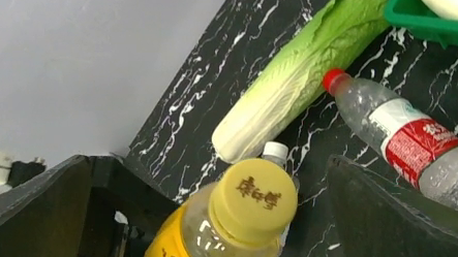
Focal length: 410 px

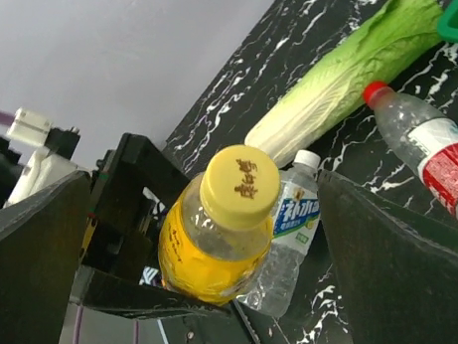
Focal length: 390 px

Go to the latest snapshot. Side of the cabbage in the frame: right.
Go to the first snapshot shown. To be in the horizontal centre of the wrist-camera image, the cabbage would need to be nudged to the left.
